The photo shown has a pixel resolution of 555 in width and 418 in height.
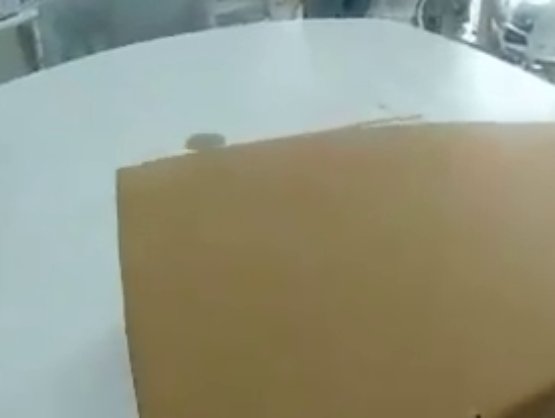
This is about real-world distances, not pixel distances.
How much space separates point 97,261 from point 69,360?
8.3 centimetres

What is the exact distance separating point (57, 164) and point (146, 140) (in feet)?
0.32

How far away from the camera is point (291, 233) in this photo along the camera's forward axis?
14.3 centimetres

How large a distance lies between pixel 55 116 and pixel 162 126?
19.6 cm

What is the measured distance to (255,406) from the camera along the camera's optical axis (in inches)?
3.77

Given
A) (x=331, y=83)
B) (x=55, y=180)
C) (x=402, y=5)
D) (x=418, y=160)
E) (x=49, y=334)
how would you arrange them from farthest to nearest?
1. (x=402, y=5)
2. (x=331, y=83)
3. (x=55, y=180)
4. (x=49, y=334)
5. (x=418, y=160)

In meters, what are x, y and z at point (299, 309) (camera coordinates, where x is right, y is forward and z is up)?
(0.006, 0.119, -0.028)

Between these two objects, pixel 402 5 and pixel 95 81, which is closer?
pixel 95 81

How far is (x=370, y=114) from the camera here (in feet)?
1.56

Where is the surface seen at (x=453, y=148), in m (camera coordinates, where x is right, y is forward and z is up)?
(0.084, 0.195, 0.032)

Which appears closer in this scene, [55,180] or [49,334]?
[49,334]

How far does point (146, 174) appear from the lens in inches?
6.82

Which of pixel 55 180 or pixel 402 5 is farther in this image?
pixel 402 5

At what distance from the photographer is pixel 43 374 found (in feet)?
0.67

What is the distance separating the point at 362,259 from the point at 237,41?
2.462 ft

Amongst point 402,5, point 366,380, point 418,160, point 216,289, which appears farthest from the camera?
point 402,5

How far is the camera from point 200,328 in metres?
0.11

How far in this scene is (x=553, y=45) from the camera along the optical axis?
257.2 centimetres

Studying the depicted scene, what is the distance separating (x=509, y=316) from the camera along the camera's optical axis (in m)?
0.12

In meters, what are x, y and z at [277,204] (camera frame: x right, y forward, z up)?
(0.000, 0.155, 0.002)

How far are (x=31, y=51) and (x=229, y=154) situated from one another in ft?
9.97

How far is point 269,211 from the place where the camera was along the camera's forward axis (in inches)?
6.01

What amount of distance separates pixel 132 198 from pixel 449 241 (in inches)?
4.70
